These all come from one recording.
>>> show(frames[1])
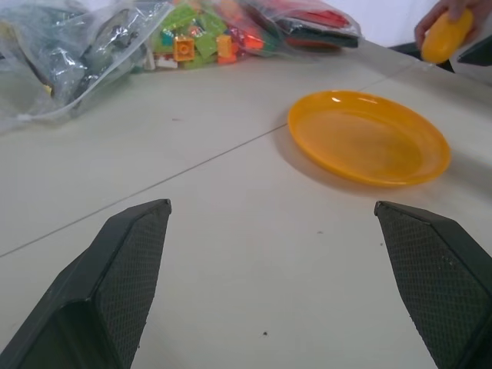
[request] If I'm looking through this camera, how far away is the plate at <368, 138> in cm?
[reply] 39.0
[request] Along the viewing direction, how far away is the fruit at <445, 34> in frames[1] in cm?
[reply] 49.8
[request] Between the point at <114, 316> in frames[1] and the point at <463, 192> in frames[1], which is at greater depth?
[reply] point at <463, 192> in frames[1]
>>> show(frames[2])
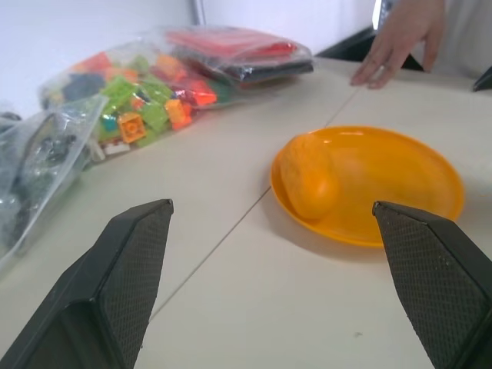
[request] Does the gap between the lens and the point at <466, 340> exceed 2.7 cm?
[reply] yes
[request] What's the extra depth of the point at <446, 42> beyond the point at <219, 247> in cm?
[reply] 23.2
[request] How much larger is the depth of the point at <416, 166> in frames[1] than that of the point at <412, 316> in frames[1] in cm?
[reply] 26.8
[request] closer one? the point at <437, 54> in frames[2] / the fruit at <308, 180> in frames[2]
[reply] fruit at <308, 180> in frames[2]
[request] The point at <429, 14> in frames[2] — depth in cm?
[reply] 49.4
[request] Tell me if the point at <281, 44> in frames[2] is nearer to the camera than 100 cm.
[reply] yes
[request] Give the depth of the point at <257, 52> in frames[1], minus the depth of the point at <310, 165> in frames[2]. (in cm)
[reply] 25.5
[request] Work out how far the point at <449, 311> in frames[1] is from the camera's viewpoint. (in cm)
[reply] 6.6
